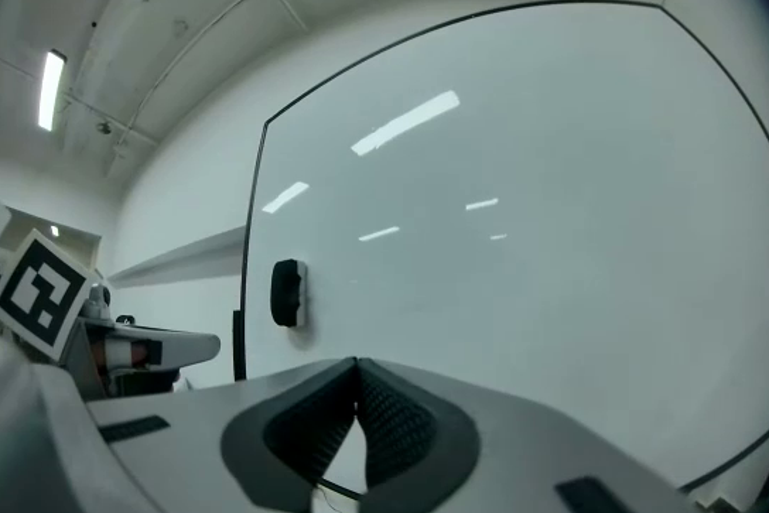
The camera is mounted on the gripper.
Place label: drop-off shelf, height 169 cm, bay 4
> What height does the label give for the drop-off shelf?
169 cm
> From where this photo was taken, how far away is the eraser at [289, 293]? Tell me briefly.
Depth: 13.0 inches.
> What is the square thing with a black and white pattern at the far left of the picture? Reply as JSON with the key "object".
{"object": "fiducial marker"}
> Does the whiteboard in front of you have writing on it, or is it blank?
It is blank
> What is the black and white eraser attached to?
The whiteboard
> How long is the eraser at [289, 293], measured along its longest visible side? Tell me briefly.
4.4 inches or so.
